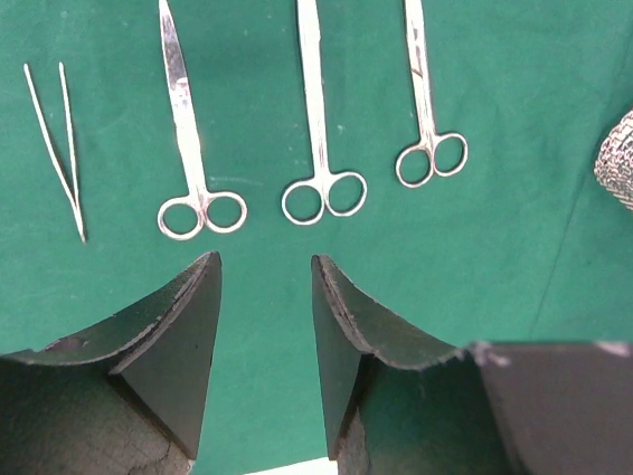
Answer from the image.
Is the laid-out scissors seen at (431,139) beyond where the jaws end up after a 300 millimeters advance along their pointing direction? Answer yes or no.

No

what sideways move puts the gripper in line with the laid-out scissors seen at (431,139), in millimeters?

Right 94 millimeters

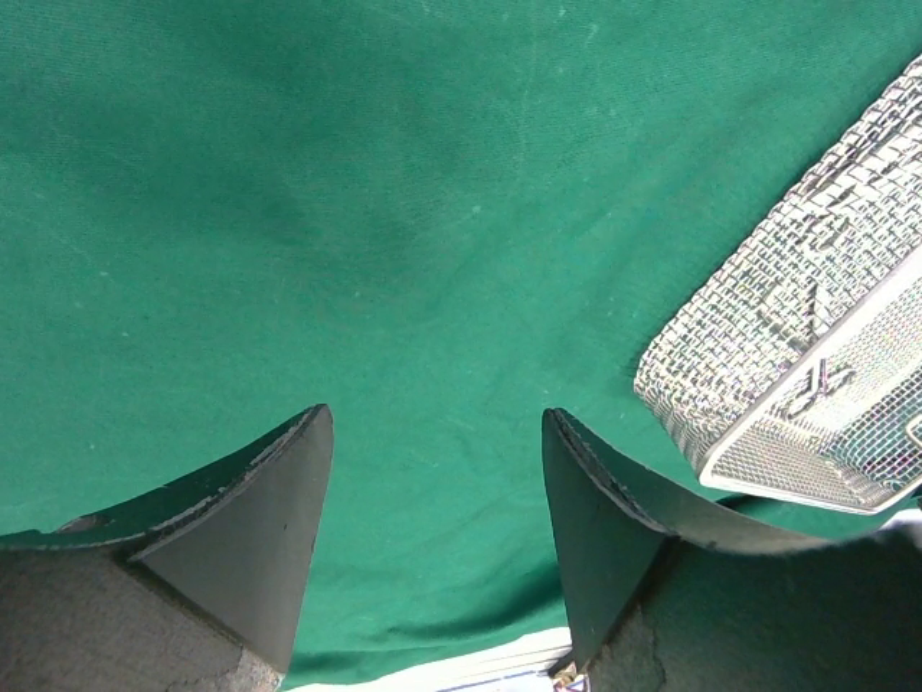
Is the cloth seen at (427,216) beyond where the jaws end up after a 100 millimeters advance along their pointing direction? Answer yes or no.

No

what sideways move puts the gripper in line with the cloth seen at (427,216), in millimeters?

Left 7 millimeters

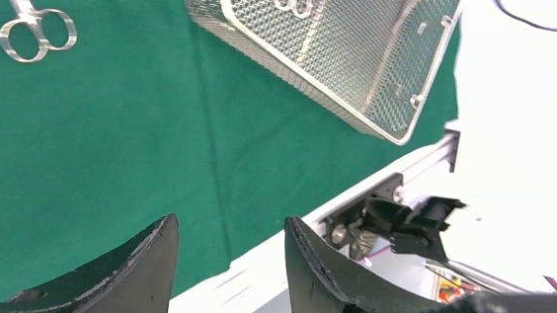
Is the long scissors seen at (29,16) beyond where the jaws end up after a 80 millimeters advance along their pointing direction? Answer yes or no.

Yes

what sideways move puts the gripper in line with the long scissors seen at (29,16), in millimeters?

Left 149 millimeters

